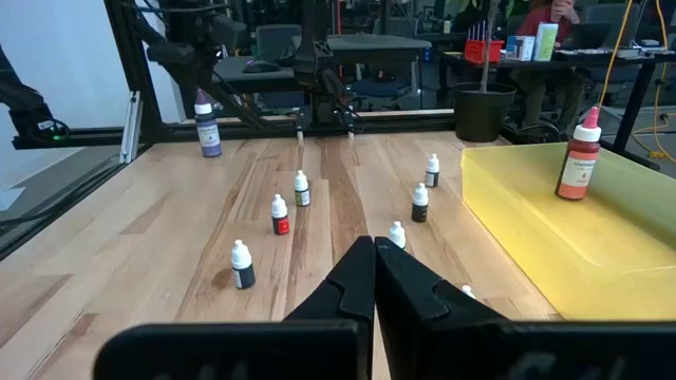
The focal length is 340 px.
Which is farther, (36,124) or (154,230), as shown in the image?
(36,124)

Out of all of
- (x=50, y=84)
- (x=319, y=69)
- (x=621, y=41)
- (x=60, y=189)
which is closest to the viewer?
(x=60, y=189)

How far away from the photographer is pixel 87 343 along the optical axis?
27.5cm

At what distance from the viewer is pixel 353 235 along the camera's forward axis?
39.8cm

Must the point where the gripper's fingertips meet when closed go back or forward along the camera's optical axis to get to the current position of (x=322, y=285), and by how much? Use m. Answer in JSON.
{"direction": "back", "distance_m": 0.037}

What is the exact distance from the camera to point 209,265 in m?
0.36

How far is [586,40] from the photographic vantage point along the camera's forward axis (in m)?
2.31

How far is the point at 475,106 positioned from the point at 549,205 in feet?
0.91

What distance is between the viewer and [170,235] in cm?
41.2

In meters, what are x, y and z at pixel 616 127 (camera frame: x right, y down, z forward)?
(2.246, -0.522, 2.762)

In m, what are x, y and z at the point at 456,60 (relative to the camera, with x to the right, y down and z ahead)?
(0.809, -0.904, 2.366)

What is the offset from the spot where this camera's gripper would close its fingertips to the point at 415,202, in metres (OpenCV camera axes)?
(0.081, -0.006, 0.307)

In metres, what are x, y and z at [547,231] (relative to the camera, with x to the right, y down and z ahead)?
(0.174, 0.034, 0.285)

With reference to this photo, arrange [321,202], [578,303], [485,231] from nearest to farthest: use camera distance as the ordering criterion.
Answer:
[578,303], [485,231], [321,202]

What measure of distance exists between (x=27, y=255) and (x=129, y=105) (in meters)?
0.38

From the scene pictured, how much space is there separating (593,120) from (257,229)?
42.8cm

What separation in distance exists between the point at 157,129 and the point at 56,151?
20.4 centimetres

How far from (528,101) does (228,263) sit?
266.1cm

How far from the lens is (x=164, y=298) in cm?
31.9

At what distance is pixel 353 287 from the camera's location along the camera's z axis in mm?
70

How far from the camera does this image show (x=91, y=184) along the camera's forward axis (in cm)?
54.4

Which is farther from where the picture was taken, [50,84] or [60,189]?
[50,84]

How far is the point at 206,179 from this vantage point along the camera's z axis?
55.5cm

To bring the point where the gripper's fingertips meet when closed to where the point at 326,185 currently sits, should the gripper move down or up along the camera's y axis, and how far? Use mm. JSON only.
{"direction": "up", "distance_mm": 28}

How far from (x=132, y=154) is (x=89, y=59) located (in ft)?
5.77

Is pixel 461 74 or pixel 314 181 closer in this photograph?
pixel 314 181

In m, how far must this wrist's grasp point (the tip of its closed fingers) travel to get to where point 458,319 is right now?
0.05
